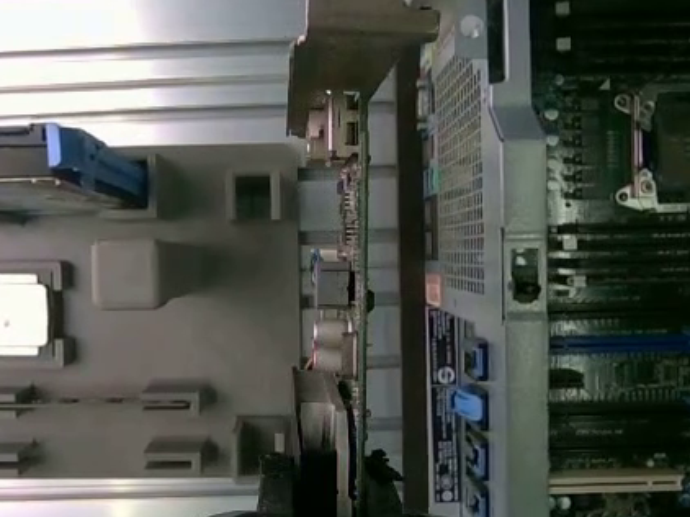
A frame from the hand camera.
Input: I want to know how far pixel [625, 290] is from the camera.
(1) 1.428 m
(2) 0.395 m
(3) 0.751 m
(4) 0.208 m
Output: (2) 0.395 m
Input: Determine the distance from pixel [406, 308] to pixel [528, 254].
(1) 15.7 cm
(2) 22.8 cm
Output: (1) 15.7 cm
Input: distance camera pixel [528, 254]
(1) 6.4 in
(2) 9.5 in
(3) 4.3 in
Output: (2) 9.5 in
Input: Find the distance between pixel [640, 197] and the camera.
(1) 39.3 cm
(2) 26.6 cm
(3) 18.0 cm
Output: (1) 39.3 cm
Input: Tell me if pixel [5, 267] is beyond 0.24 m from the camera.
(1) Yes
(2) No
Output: (1) Yes
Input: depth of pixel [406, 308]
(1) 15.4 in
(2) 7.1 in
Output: (1) 15.4 in
